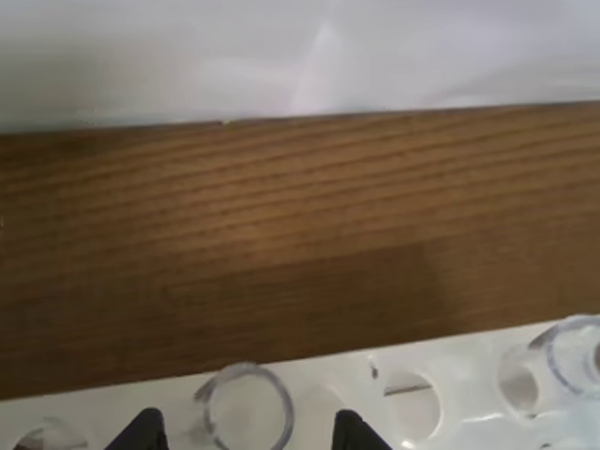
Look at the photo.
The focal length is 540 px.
Question: Distance of the white rack at (59, 434) from the lens?
Answer: The camera is 4.4 inches from the white rack at (59, 434).

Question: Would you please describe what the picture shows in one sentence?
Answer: Dark gripper tips are near a clear round tube in a white holder with holes, which sits on a brown wood-grain surface with a pale, shiny sheet beyond it.

Question: Depth of the point at (492, 425) from the viewer?
Answer: It's roughly 5.2 inches from the lens.

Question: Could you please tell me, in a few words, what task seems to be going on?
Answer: Handling clear tubes in a rack

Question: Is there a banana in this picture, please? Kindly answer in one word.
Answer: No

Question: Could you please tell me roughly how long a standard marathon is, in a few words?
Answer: About 42 kilometres

